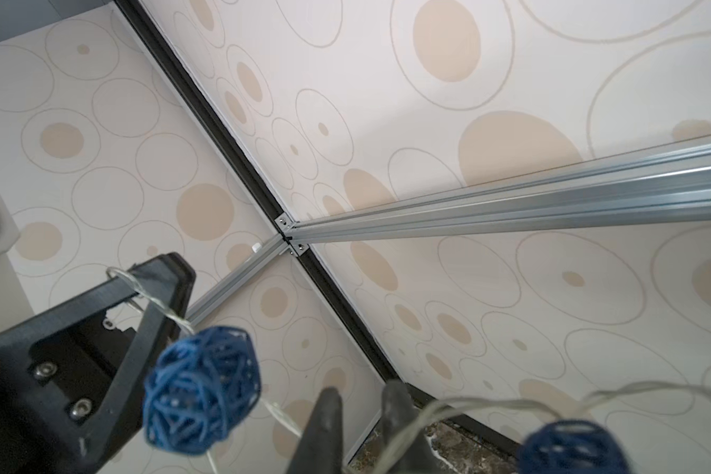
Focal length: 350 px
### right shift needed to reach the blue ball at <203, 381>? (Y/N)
N.

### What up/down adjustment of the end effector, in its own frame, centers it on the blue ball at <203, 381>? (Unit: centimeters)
Up 0.5 centimetres.

